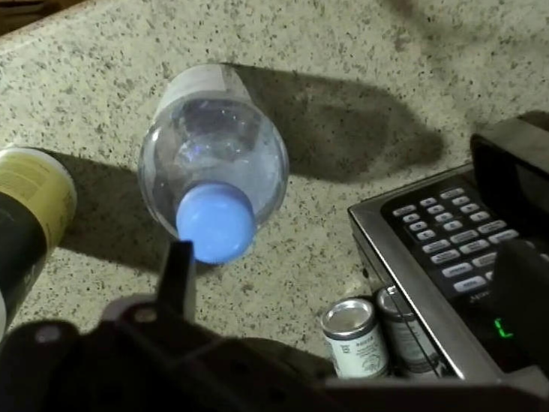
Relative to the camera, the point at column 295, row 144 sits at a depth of 18.6 inches.
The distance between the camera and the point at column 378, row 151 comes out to 19.1 inches.
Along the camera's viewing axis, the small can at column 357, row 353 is 19.4 inches out.
